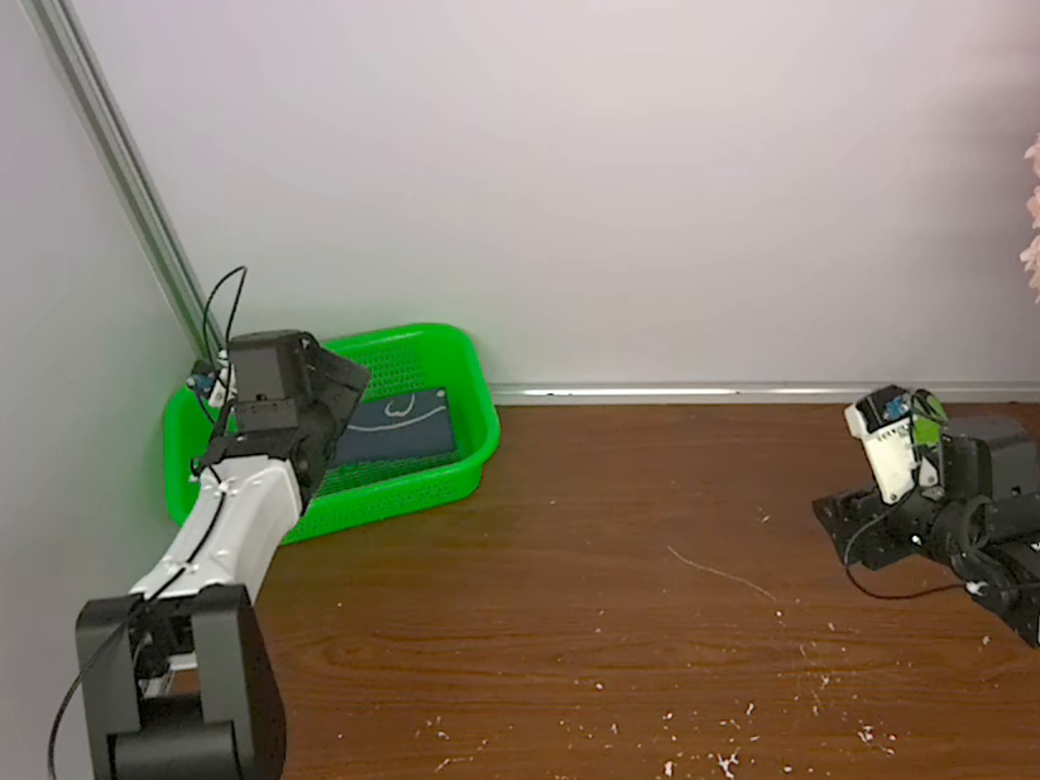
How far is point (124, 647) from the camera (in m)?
0.514
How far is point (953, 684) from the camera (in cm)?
96.5
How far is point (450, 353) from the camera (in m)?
1.196
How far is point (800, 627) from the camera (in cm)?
101.2
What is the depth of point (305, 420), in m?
0.813
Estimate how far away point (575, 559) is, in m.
1.084
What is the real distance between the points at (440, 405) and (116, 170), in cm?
43.0
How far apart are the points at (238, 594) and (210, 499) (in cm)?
14.1
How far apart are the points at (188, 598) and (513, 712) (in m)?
0.464
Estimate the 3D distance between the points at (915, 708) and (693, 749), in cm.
23.6
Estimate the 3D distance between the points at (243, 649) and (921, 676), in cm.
70.5
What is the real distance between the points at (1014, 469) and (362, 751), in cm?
67.1
